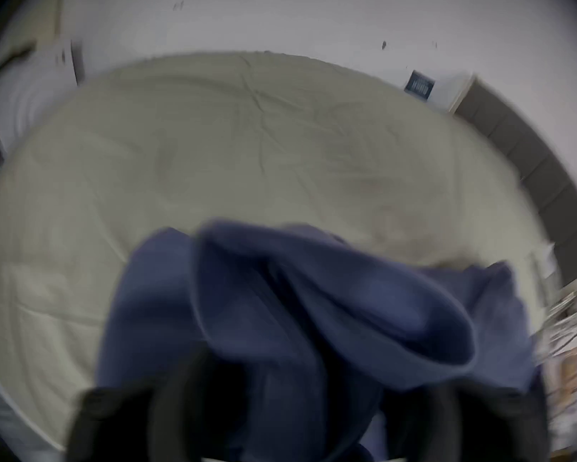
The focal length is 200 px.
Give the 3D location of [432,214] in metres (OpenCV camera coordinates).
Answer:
(0.241, -0.030, 0.284)

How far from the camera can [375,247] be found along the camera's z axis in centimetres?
19.6

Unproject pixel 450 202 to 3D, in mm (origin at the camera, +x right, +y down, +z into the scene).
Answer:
(348, -67, 343)

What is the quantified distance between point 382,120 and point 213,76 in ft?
1.294

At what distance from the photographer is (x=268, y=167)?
199mm

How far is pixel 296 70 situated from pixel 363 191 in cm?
43.7

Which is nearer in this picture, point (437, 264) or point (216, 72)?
point (437, 264)

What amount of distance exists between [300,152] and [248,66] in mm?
314

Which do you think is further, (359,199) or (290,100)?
(290,100)

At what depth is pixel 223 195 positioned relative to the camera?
16.6 centimetres

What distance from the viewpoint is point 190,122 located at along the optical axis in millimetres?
197

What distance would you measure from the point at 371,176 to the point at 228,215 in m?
0.202

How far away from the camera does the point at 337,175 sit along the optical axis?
231 millimetres

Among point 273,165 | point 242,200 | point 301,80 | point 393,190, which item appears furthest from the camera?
point 301,80

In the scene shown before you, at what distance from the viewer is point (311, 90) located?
1.184 ft

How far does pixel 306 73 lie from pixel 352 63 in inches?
22.69

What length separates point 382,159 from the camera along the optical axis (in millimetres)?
301

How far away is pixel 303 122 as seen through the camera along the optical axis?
0.269 m

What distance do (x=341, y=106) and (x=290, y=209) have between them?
0.325 metres

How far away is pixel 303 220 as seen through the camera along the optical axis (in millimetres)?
180

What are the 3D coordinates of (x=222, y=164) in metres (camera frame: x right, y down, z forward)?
(-0.064, -0.064, 0.182)

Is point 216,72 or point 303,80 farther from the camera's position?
point 303,80

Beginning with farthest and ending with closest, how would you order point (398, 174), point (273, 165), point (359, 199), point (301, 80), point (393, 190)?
point (301, 80), point (398, 174), point (393, 190), point (359, 199), point (273, 165)
